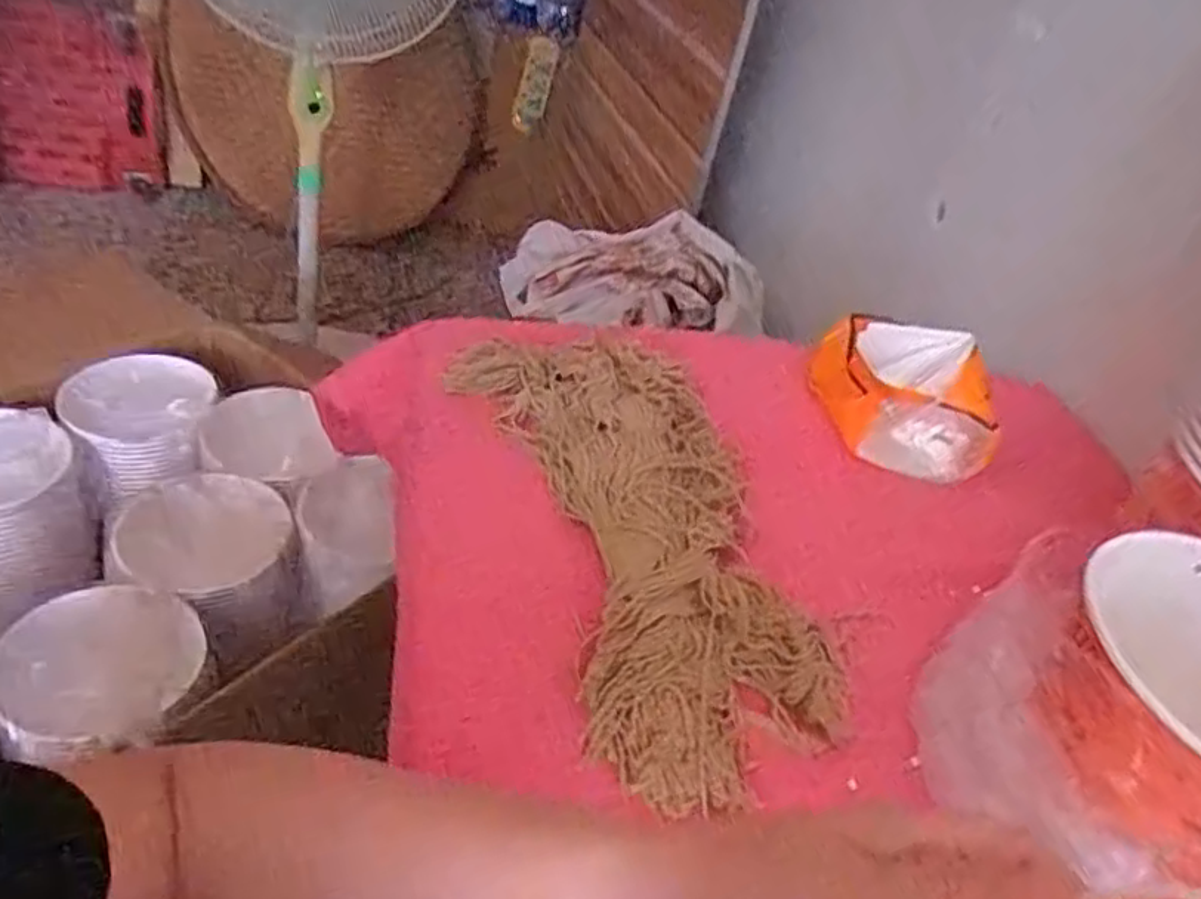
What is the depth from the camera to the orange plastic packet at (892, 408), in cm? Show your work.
Opposite edges: (809, 386), (991, 387)
Physical size parallel to the image plane: about 14.5 cm
Apparent size = sqrt((991 - 809)^2 + (387 - 386)^2) = 182 px
Focal length: about 890 px
Depth = focal length * physical size / apparent size = 890 * 14.5 / 182 = 70.9 cm
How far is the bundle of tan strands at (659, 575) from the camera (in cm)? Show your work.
Opposite edges: (567, 340), (747, 803)
Physical size parallel to the image plane: about 31.1 cm
Apparent size = sqrt((747 - 567)^2 + (803 - 340)^2) = 497 px
Depth = focal length * physical size / apparent size = 890 * 31.1 / 497 = 55.7 cm
